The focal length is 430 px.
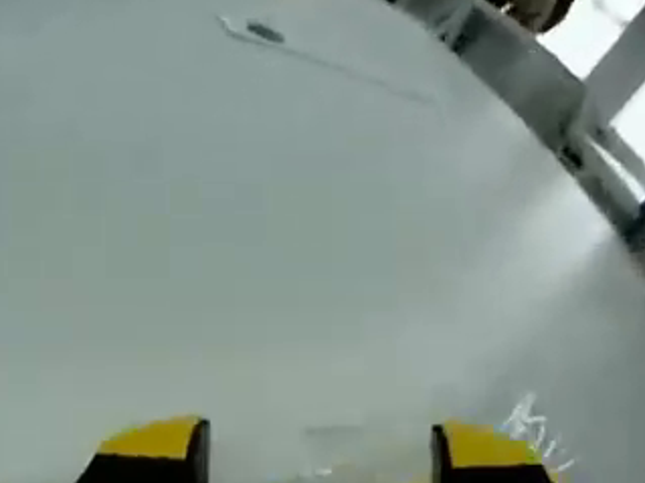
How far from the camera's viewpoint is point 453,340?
226 mm

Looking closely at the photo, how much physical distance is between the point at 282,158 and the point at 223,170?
4.7 cm

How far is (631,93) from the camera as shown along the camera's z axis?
11.375 feet

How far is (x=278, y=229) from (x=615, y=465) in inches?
11.42

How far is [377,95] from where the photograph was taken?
0.419 metres

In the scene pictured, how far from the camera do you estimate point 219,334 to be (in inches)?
6.18

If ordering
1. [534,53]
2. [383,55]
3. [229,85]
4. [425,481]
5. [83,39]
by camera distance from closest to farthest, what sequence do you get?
[425,481]
[83,39]
[229,85]
[383,55]
[534,53]

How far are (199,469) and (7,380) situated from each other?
7.0 centimetres

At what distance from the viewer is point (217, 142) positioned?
0.233 m

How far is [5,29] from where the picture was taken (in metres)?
0.195

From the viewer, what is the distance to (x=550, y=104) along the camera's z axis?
3.330 feet

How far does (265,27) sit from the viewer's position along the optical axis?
40.1cm

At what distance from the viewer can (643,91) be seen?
3.363 meters

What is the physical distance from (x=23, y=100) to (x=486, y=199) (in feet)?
1.260

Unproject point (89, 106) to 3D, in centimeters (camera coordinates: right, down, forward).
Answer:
(-12.4, -7.1, 19.6)

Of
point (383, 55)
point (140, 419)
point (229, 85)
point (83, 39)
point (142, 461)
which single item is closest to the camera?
point (142, 461)

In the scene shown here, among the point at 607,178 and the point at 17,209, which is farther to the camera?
the point at 607,178

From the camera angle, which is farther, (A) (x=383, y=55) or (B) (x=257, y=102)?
(A) (x=383, y=55)

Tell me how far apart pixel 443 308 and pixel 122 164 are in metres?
0.189

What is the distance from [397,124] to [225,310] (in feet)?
0.959

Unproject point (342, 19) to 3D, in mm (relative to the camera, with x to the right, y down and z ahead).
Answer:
(32, -342, 599)

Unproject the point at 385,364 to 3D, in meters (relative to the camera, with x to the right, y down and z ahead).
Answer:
(0.029, 0.056, 0.189)

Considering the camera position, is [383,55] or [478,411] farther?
[383,55]
